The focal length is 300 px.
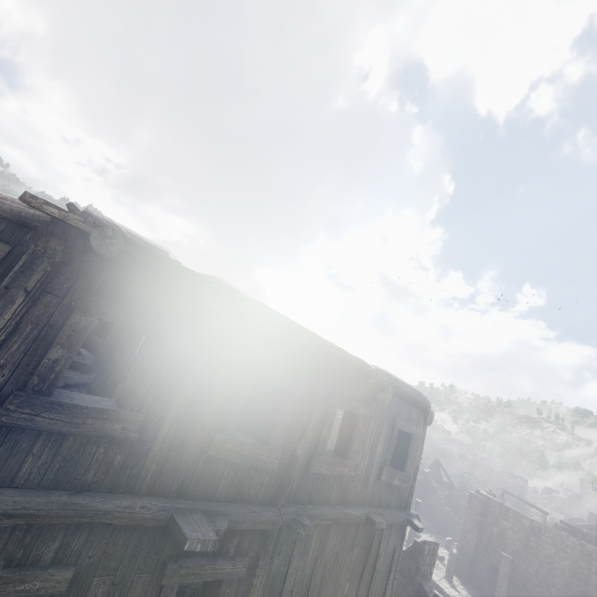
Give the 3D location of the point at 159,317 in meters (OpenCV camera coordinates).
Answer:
(-1.81, 0.25, 3.87)

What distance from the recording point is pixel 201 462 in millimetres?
4211

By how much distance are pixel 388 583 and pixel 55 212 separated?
9.70 metres

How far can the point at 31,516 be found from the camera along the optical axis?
2926 millimetres

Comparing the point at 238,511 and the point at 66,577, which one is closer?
the point at 66,577

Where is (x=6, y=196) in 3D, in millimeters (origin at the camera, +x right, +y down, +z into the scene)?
(-4463, -1564, 4570)

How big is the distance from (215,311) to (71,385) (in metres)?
5.46

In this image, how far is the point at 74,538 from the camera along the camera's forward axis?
3.26m

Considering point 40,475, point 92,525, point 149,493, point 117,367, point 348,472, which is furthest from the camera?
point 117,367

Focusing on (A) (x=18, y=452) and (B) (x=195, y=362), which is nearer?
(A) (x=18, y=452)

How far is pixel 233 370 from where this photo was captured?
4.57 metres

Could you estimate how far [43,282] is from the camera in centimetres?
311

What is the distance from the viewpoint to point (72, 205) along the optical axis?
14.9 ft

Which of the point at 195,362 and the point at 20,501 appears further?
the point at 195,362

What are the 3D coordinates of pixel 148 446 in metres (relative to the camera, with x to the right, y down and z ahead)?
(-1.89, 1.87, 3.77)

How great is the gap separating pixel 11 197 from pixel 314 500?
7210 mm

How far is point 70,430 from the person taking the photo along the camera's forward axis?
3195mm

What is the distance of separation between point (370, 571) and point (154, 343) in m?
7.12

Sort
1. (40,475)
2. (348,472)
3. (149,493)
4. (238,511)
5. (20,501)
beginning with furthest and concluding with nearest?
(348,472), (238,511), (149,493), (40,475), (20,501)

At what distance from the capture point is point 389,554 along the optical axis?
713cm

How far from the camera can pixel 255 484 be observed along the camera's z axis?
479 cm

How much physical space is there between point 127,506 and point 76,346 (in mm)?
1973

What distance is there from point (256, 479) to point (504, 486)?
105 meters
